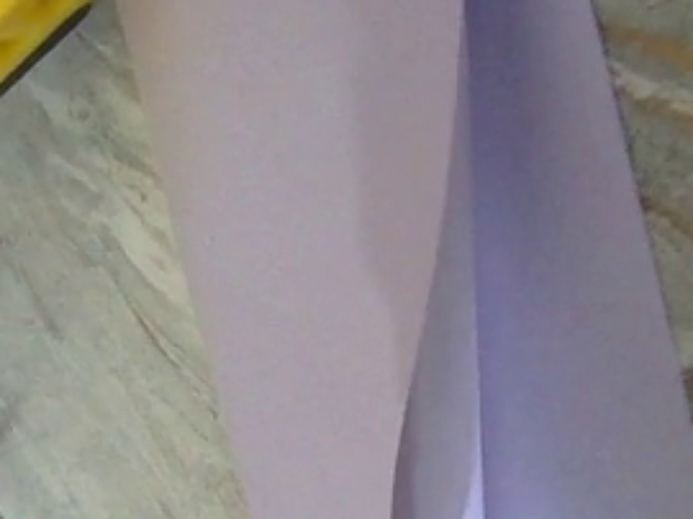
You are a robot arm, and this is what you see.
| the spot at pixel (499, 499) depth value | 10.3 cm |
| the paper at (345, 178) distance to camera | 11.1 cm |
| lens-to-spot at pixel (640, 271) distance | 7.5 cm |
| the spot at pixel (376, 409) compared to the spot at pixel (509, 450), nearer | The spot at pixel (509, 450) |
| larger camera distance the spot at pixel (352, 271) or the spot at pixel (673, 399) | The spot at pixel (352, 271) |
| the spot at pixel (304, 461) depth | 14.8 cm |
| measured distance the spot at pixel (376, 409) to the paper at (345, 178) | 3.0 cm |
